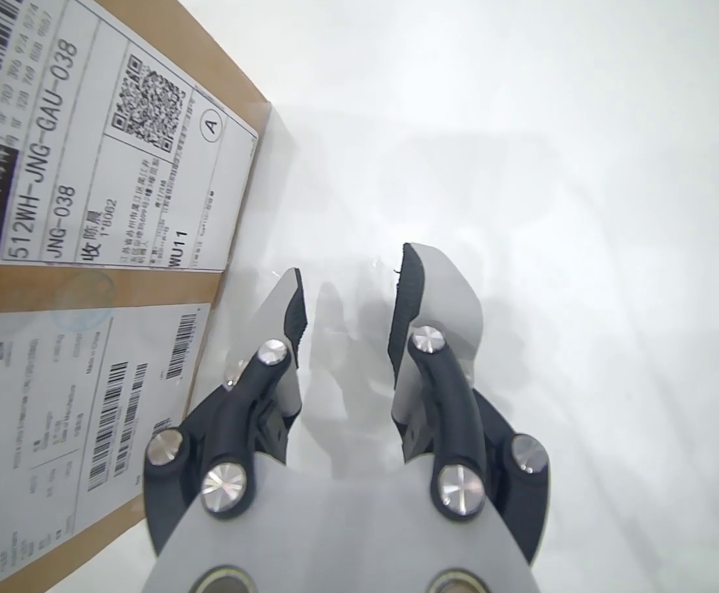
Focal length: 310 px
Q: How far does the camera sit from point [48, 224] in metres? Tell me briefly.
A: About 0.080 metres.
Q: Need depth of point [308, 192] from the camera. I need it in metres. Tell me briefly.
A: Somewhere near 0.152 metres.
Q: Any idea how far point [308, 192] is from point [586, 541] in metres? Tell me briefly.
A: Roughly 0.201 metres in a straight line.
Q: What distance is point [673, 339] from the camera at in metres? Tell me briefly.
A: Its depth is about 0.117 metres.
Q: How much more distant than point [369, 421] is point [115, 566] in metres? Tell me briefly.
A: Looks like 0.044 metres.
